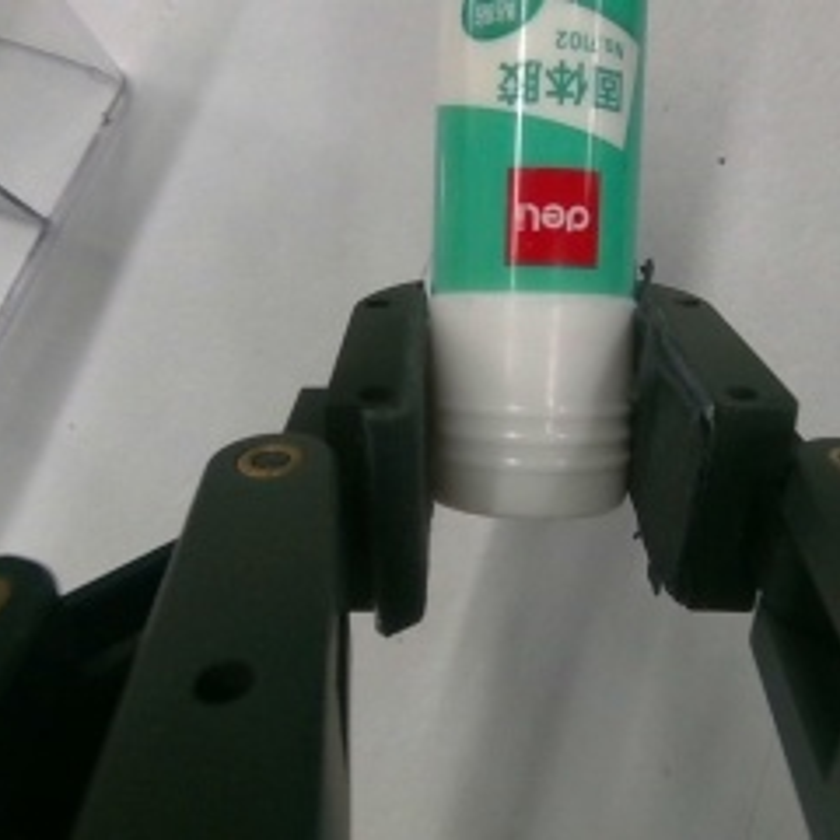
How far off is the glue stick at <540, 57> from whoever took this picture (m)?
0.083 meters

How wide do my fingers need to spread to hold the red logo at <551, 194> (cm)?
1.0 centimeters

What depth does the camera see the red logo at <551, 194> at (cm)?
8.5 centimeters

